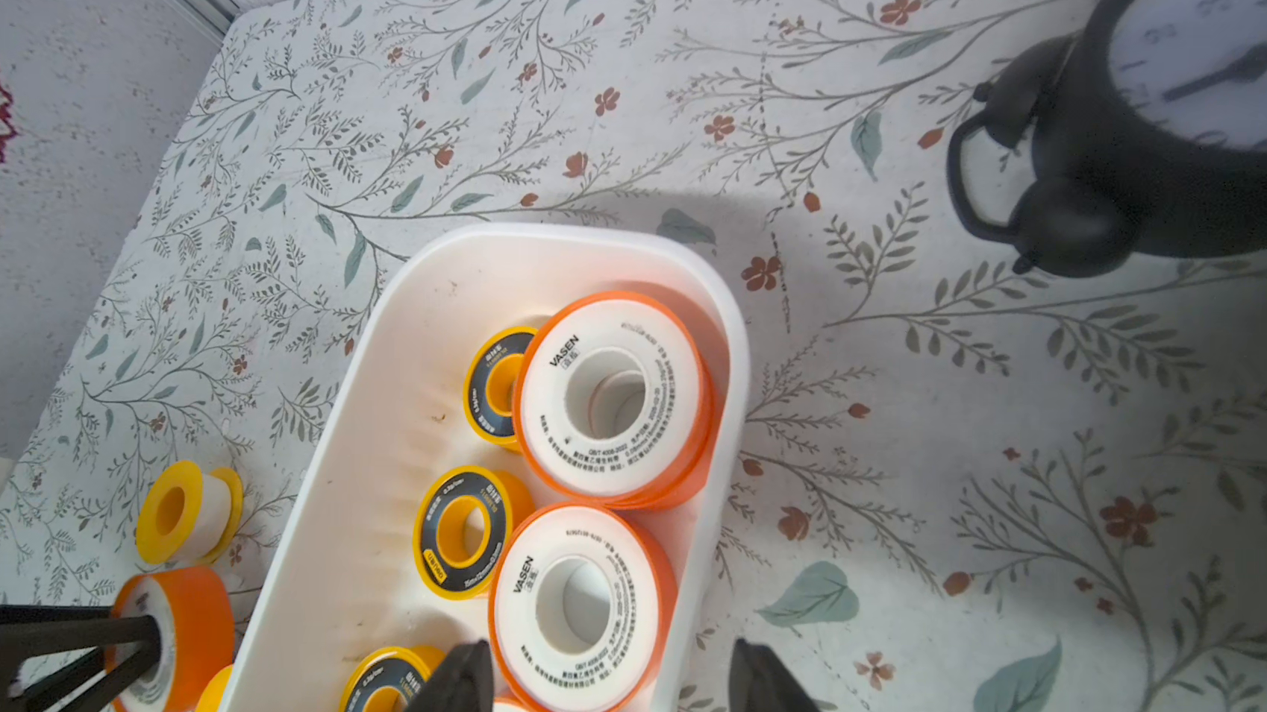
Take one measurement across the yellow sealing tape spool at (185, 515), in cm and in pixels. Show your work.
Physical size ≈ 5.8 cm
Opposite edges: (141, 507), (238, 525)
Apparent size = sqrt((238 - 141)^2 + (525 - 507)^2) = 99 px
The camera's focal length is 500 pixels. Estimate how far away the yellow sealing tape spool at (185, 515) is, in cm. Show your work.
Depth = focal length * physical size / apparent size = 500 * 5.8 / 99 = 29.3 cm
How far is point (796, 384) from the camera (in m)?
0.204
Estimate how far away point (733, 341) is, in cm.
15.2
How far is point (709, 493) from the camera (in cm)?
14.8
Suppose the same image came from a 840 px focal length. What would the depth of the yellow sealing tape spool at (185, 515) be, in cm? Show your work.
Depth = focal length * physical size / apparent size = 840 * 5.8 / 99 = 49.2 cm
